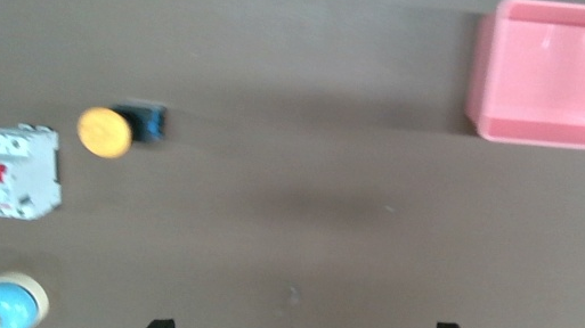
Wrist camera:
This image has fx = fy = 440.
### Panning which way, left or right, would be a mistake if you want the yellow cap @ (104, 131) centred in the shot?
right

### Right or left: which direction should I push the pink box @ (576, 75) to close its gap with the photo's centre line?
left

